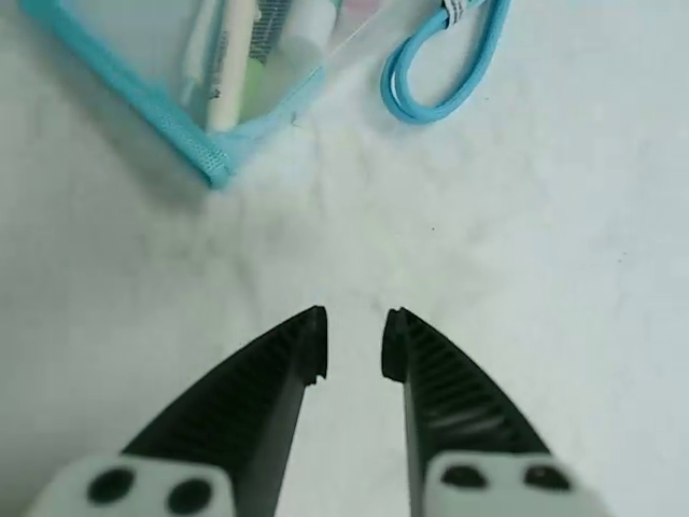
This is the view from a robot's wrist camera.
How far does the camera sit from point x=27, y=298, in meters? 0.192 meters
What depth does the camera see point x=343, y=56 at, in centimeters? 24.1 centimeters
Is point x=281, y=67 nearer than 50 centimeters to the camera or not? yes
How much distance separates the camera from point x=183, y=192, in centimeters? 21.2 centimeters
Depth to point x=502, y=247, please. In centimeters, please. 23.2 centimeters
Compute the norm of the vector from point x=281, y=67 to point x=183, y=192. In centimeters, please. 7.6 centimeters
